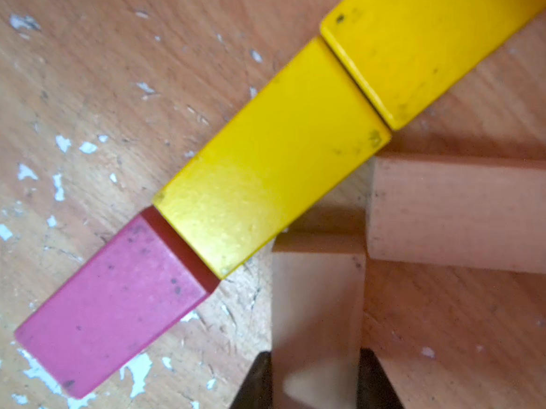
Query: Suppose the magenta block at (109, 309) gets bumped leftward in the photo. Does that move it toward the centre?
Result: No.
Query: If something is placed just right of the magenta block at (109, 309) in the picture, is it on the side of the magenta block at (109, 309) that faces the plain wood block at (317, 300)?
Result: Yes.
